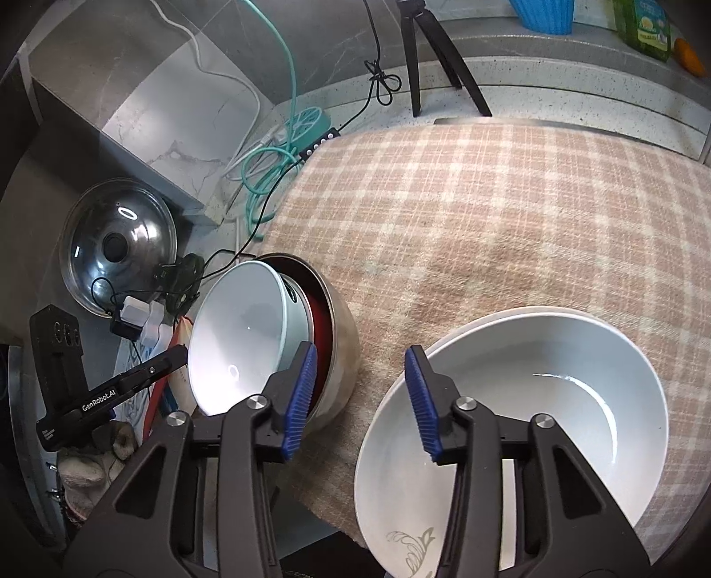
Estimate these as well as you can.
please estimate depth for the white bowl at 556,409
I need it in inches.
The depth is 4.8 inches.
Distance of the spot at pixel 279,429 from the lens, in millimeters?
Roughly 72 millimeters from the viewpoint.
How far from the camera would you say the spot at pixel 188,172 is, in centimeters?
It's 41.6 centimeters away.
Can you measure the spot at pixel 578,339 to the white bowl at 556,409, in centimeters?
Straight line: 5.3 centimeters.
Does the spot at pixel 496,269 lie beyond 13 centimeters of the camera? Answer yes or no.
Yes
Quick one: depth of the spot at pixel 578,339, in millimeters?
103 millimeters, roughly.
